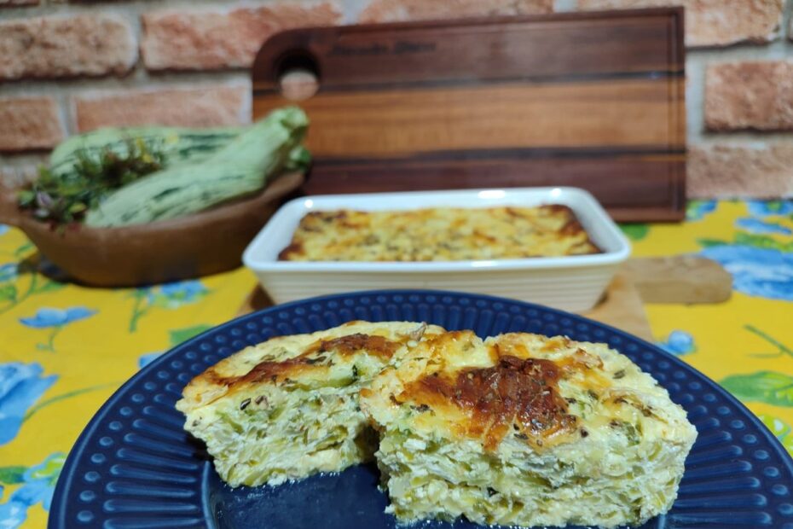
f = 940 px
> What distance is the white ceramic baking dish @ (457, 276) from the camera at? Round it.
roughly 62 centimetres
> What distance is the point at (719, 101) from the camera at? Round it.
roughly 79 centimetres
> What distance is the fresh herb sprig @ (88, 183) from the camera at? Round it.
roughly 71 centimetres
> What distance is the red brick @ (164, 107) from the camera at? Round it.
roughly 85 centimetres
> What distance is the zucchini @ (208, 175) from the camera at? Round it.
roughly 70 centimetres
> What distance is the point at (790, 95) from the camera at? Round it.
roughly 78 centimetres
